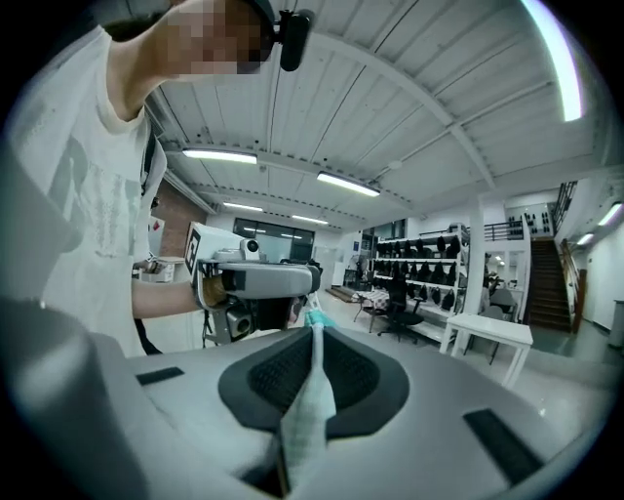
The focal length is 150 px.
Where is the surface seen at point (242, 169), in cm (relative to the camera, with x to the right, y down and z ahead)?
(-158.6, -186.9, 278.3)

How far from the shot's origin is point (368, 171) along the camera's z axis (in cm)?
245.7

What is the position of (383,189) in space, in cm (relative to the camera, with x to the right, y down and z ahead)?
(153.6, -143.8, 294.9)

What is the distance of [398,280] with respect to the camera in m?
2.519

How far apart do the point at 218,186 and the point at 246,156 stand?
239.1 centimetres

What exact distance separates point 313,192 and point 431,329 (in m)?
3.973

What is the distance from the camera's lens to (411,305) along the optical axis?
2403mm

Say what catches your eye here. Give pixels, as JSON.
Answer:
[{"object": "white table", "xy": [493, 331]}, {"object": "checked teal pouch", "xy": [309, 395]}]

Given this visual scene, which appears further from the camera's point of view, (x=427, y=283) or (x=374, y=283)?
(x=374, y=283)

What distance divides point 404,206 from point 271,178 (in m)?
3.206

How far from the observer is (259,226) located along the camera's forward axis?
523.3cm

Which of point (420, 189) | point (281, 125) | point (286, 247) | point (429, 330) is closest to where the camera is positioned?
point (281, 125)

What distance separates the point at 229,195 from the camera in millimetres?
3865

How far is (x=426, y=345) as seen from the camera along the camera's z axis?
1866mm

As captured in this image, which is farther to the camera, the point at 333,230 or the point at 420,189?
the point at 333,230

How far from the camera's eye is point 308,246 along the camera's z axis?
5.544m

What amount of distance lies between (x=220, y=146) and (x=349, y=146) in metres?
2.209

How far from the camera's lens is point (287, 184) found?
332.9cm
